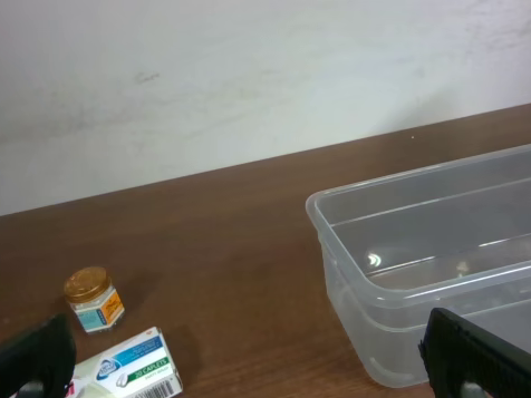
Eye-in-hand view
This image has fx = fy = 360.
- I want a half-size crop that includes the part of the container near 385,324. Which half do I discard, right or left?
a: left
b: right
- a: left
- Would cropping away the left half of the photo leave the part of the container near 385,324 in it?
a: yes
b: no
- a: yes
